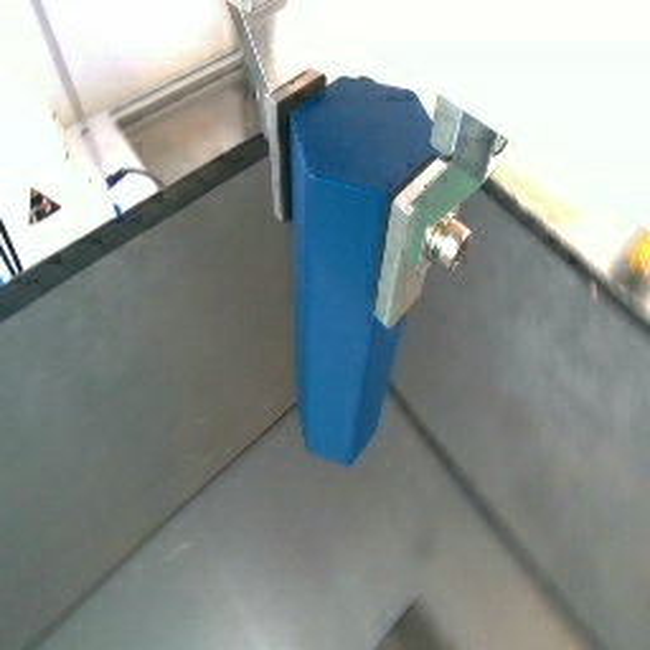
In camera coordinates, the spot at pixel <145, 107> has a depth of 77 centimeters.
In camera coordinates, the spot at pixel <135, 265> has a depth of 38 centimeters.
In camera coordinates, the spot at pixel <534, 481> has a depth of 41 centimeters.
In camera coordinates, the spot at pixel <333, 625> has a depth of 39 centimeters.
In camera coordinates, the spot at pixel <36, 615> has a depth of 37 centimeters.
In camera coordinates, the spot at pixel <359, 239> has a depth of 13 centimeters.
